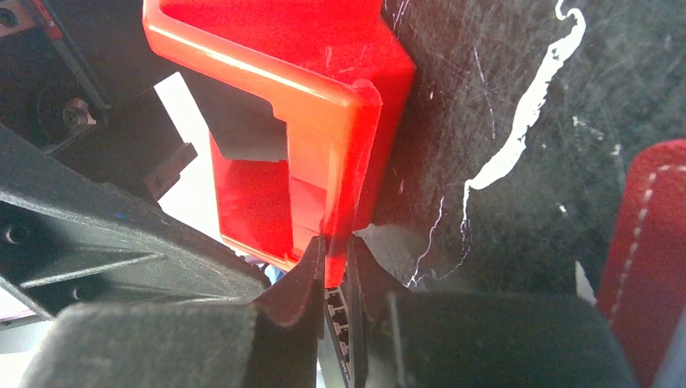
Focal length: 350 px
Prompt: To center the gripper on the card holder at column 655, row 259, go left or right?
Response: right

